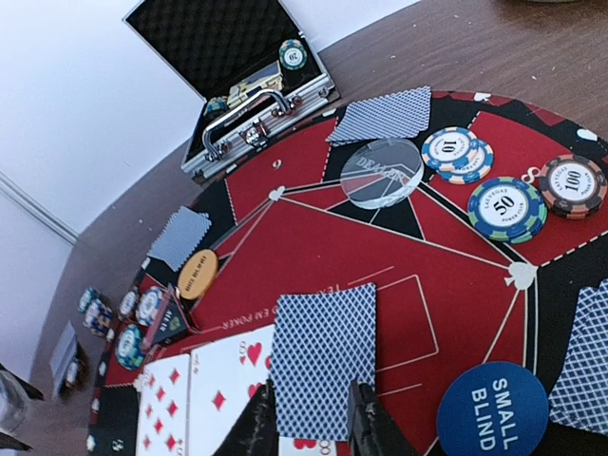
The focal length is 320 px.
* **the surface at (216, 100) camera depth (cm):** 45.9
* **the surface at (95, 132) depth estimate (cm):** 52.7
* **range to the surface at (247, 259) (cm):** 24.8
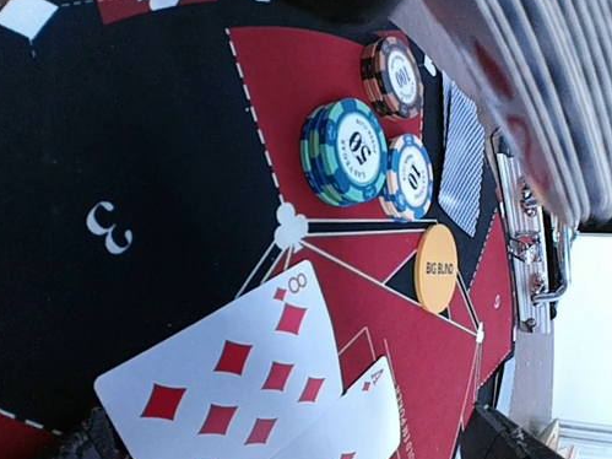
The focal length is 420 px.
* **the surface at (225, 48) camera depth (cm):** 12.2
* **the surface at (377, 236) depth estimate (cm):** 18.1
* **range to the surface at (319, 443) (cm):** 15.2
